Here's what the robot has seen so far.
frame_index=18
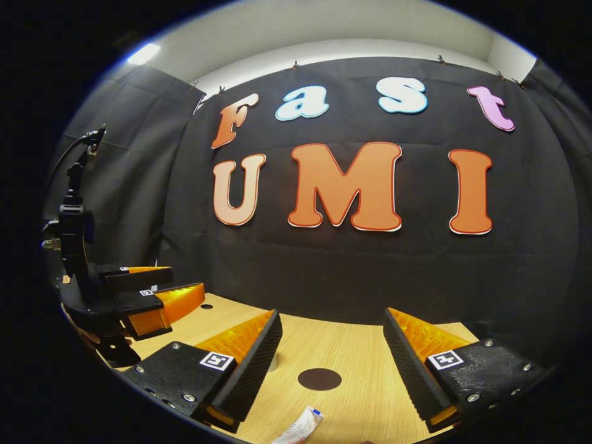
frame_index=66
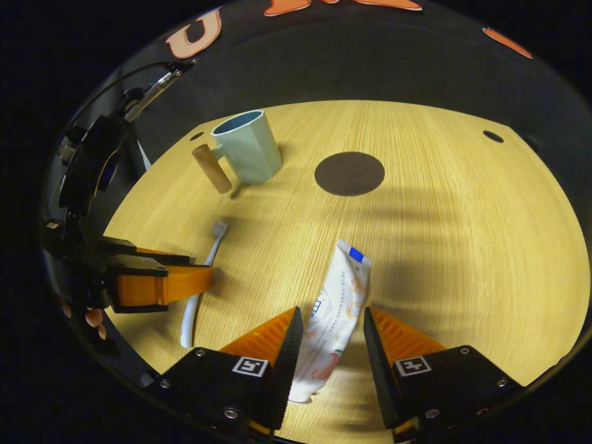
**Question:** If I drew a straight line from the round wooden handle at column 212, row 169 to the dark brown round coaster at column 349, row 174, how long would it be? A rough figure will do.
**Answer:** 19 centimeters

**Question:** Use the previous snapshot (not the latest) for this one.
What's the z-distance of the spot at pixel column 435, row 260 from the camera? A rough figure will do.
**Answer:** 45 centimeters

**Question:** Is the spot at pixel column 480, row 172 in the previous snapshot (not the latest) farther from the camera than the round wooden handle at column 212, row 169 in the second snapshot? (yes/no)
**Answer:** yes

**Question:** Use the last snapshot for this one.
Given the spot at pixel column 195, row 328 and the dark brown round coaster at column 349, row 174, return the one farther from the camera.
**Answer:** the dark brown round coaster at column 349, row 174

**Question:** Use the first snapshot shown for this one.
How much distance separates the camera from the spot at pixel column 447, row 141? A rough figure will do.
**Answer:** 42 centimeters

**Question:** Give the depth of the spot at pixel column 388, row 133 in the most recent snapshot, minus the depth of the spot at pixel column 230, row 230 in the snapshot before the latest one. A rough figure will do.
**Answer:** -46 centimeters

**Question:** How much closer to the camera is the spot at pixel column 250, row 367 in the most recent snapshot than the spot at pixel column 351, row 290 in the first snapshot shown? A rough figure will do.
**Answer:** 50 centimeters

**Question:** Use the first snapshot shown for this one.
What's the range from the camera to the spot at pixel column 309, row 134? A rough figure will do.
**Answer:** 62 centimeters

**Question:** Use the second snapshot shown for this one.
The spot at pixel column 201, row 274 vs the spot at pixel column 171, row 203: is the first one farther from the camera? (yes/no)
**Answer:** no

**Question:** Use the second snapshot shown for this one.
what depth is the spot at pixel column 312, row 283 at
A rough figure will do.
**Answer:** 18 centimeters

